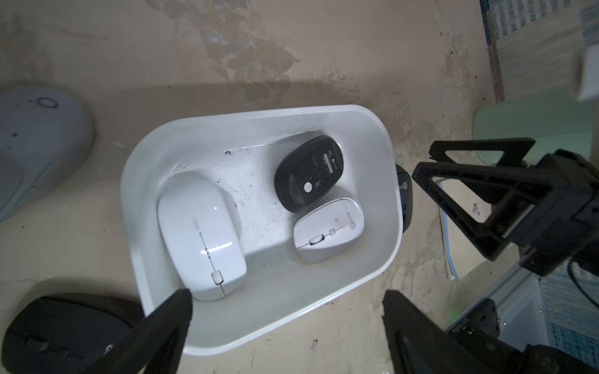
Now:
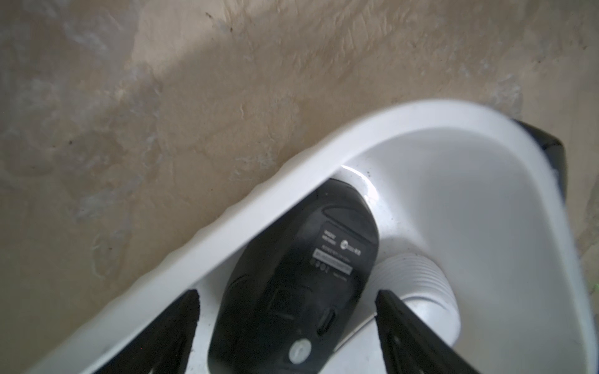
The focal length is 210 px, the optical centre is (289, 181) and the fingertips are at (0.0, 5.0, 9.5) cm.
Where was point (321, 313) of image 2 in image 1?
[318, 179]
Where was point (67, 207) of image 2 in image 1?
[242, 100]
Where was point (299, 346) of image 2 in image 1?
[308, 185]
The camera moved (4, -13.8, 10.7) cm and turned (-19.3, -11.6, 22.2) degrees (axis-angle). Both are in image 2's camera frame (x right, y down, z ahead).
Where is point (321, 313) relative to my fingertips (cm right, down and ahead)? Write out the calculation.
In image 1: (318, 179)
Lens distortion: small
Corrected for the turn = (318, 179) rotated by (19.3, 11.6, -22.2) degrees = (348, 83)
Disparity in y = 83 - 313 = -230 px
Pixels from centre = 83 - 181 = -98 px
Depth = (focal length * move down - pixels from centre * move ahead) / disparity = (210 * (-13.8) - (-98) * 10.7) / (-230) = (-2898 - (-1048.6)) / (-230) = -1849.4 / (-230) = 8.0 cm
Right of the camera ~ 1.2 cm
Down from the camera ~ 4.7 cm
Offset = (right, down, depth) - fingertips = (1.2, 4.7, 8.0) - (0.0, 5.0, 9.5) = (1.2, -0.3, -1.5) cm
Would the fingertips close on that exact spot? yes
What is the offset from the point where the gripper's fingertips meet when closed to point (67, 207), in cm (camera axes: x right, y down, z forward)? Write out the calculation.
In image 1: (242, 100)
Lens distortion: small, but non-square pixels can throw off triangulation
Depth by eye ~ 8.2 cm
Right of the camera = (x - centre x) * depth / focal length = (67 - 289) * 8.2 / 210 = -8.7 cm
Down from the camera = (y - centre y) * depth / focal length = (207 - 181) * 8.2 / 210 = 1.0 cm
Offset = (right, down, depth) - fingertips = (-8.7, 1.0, 8.2) - (0.0, 5.0, 9.5) = (-8.7, -4.0, -1.3) cm
Would the fingertips close on that exact spot? no
